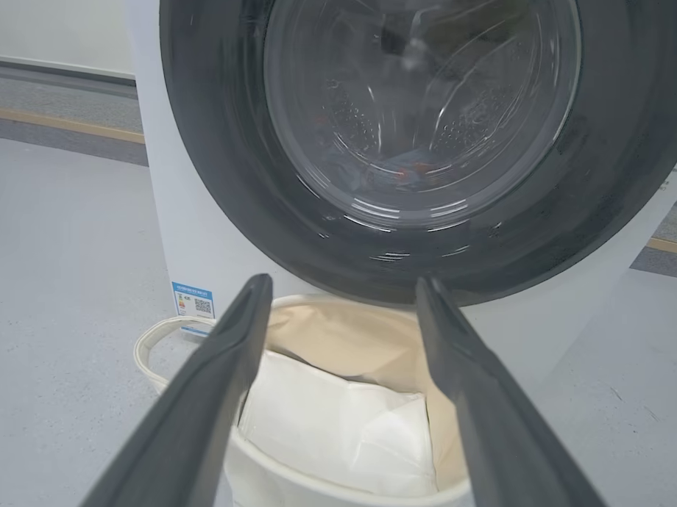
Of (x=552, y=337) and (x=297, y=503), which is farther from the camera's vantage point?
(x=552, y=337)

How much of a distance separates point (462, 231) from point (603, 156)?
153 millimetres

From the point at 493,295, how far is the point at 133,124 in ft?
4.120

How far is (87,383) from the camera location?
572 mm

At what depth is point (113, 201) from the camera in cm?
101.7

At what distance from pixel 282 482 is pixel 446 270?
26.7cm

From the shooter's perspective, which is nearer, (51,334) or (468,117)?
(468,117)

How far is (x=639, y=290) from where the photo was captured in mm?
978

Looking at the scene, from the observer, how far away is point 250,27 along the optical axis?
0.345 m

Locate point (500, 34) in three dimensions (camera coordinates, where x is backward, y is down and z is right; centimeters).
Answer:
(-33.5, -21.5, 15.9)

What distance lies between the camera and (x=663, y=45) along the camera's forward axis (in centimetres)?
25.6

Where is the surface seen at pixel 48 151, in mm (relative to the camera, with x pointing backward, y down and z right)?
(-1229, -347, -984)

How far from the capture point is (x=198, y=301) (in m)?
0.579

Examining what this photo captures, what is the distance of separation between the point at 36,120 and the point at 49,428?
113.6 cm

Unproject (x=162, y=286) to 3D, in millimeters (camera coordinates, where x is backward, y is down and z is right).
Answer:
(-759, 70, -363)

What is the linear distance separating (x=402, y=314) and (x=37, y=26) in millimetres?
1608

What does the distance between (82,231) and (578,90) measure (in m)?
1.025

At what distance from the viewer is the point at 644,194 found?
1.037ft

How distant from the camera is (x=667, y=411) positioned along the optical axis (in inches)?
25.64

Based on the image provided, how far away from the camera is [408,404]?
0.509 meters

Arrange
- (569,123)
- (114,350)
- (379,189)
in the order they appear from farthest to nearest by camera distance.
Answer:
1. (114,350)
2. (379,189)
3. (569,123)

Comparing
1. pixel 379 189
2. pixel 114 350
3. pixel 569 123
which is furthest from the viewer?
pixel 114 350
